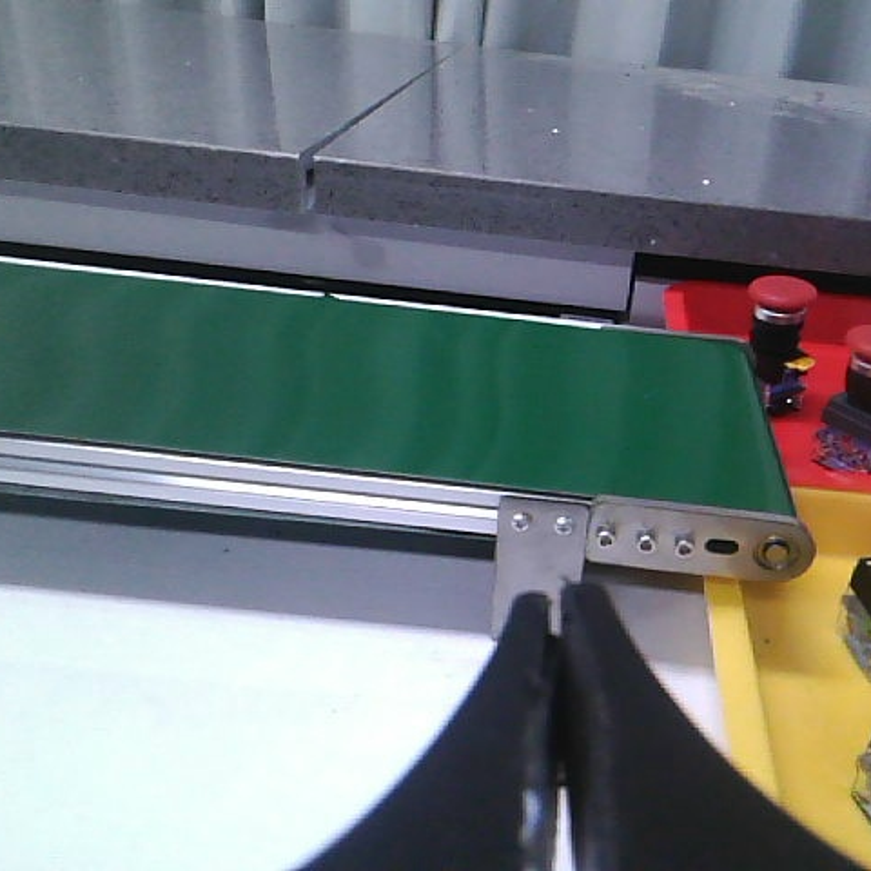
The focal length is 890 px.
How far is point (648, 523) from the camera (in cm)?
32.1
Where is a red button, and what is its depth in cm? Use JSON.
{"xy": [784, 294], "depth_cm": 49.5}
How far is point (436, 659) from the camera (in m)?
0.343
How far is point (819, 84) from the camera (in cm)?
108.9
